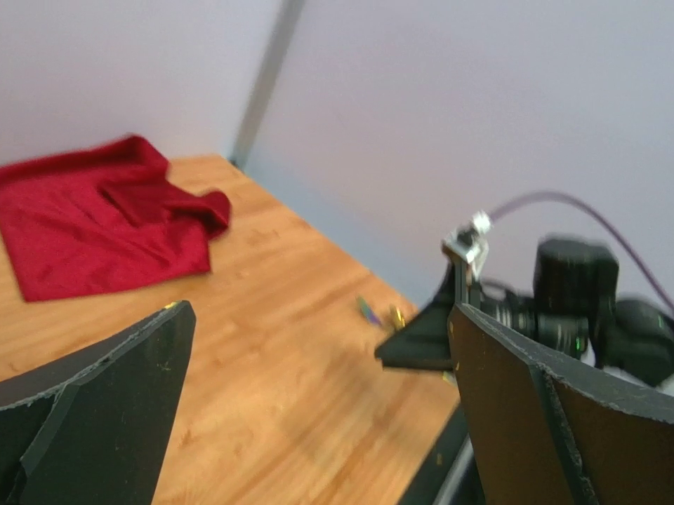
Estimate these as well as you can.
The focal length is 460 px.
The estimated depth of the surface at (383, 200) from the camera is 91.0cm.
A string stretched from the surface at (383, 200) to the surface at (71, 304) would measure 58.4cm.
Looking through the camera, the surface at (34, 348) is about 46.0cm away.
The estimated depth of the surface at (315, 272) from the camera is 79.6cm.
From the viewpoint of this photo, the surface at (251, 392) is 53.6cm away.
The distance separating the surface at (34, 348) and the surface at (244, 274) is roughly 30.9cm.
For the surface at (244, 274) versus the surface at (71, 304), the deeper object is the surface at (244, 274).
